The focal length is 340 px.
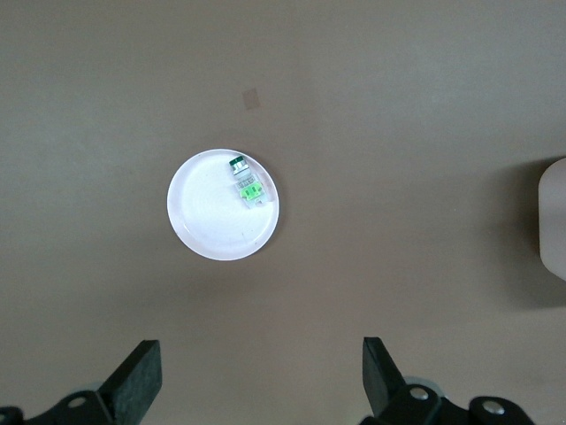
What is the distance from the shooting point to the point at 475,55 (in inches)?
20.44

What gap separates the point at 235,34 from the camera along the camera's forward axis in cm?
52.7

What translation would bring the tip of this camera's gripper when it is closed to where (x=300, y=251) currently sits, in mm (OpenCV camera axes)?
(35, -3, 424)

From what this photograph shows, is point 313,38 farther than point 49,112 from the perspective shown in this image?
No

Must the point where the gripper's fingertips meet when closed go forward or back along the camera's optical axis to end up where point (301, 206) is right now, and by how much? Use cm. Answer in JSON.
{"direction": "forward", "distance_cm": 40.9}

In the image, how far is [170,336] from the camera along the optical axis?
2.064 feet

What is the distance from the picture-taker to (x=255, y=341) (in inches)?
24.56

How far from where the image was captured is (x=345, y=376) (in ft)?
2.067

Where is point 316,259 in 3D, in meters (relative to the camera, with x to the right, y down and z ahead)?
(0.052, 0.075, 0.590)

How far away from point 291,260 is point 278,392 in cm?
26.2

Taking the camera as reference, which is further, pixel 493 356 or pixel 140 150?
pixel 493 356

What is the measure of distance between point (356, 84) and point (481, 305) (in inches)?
17.00

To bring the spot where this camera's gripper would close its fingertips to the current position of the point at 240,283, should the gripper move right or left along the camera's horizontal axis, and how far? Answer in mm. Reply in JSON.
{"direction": "left", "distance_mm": 70}

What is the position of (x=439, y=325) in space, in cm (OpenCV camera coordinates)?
(27.2, 19.3, 60.4)

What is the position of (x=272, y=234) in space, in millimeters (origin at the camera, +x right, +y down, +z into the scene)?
(-22, 30, 585)

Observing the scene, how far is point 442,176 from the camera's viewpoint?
0.555 metres

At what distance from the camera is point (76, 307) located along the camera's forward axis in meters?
0.626

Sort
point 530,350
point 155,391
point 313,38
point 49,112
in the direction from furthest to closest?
point 530,350 > point 49,112 > point 313,38 > point 155,391

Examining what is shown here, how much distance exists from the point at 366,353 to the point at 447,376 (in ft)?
1.956

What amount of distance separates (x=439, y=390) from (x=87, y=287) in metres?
0.672

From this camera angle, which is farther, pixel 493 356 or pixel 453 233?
pixel 493 356

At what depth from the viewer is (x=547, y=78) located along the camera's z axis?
0.521 m

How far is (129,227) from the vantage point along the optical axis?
59.3cm

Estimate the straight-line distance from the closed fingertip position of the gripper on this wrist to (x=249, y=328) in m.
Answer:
0.480

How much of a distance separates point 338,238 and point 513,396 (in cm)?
44.1

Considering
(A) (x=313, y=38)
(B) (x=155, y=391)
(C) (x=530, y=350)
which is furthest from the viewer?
(C) (x=530, y=350)

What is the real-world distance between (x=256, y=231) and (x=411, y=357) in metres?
0.363
